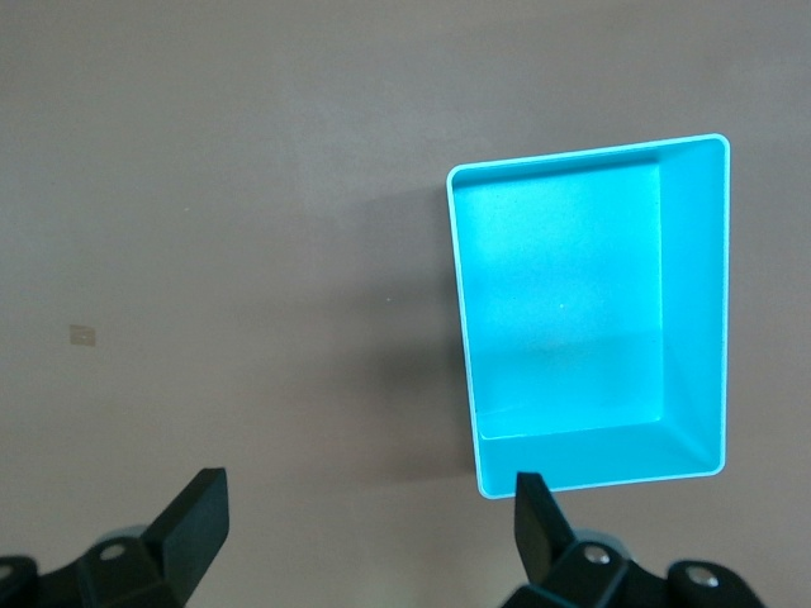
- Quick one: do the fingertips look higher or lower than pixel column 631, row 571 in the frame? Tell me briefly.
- In the frame, the fingertips appear higher than pixel column 631, row 571.
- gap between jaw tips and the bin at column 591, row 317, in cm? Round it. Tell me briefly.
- Right now, the bin at column 591, row 317 is 44 centimetres from the gripper tips.
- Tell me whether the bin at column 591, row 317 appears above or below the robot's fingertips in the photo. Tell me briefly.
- The bin at column 591, row 317 appears above the robot's fingertips in the photo.
